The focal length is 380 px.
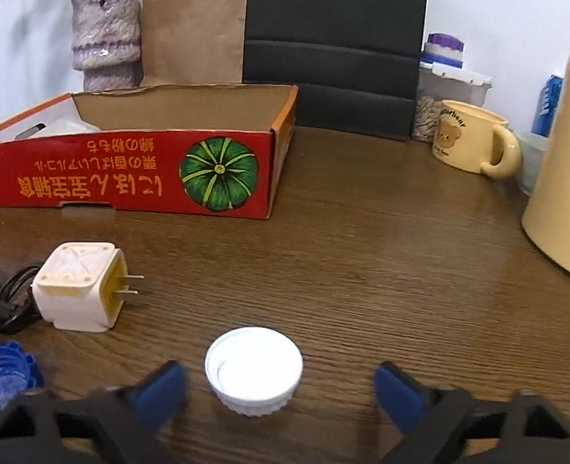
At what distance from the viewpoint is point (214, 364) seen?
147mm

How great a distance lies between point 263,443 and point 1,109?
1098 millimetres

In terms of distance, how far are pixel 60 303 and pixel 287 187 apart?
0.230 meters

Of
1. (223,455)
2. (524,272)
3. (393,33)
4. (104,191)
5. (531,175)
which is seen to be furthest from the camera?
(393,33)

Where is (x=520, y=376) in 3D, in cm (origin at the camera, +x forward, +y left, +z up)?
(16.7, -13.2, -7.6)

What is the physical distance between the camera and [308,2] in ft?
1.516

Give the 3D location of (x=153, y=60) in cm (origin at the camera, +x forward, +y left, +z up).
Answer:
(60.1, 23.4, 31.7)

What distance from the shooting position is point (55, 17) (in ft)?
2.078

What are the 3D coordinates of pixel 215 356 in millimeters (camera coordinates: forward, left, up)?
(150, 30, -52)

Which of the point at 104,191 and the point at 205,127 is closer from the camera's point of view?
the point at 104,191

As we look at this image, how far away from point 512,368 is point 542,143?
15.58 inches

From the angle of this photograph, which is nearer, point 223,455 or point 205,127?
point 223,455

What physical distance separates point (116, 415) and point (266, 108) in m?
0.438

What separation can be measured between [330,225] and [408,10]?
361 mm

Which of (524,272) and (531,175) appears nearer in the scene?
(524,272)

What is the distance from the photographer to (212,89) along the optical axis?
1.489 feet

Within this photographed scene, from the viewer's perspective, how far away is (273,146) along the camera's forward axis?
0.853 feet

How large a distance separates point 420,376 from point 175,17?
641 mm

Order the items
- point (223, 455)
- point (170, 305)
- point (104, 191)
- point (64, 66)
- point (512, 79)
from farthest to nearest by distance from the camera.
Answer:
1. point (64, 66)
2. point (512, 79)
3. point (104, 191)
4. point (170, 305)
5. point (223, 455)

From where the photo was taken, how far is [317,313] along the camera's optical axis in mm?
206

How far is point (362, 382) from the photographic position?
0.541ft

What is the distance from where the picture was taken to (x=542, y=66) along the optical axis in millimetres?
503

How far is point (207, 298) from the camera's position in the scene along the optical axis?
21.1 cm
